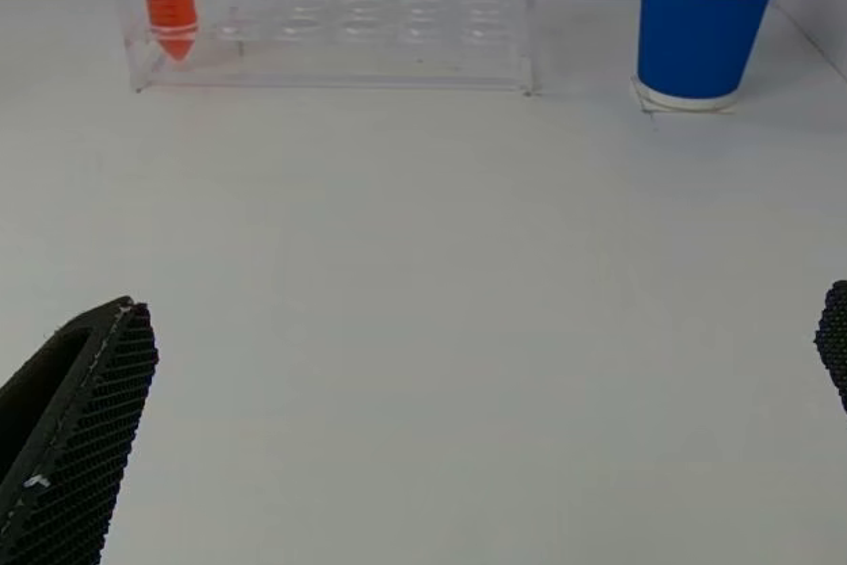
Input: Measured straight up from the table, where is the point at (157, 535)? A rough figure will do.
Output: Its height is 0 millimetres.
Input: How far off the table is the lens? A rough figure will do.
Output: It's 214 millimetres up.
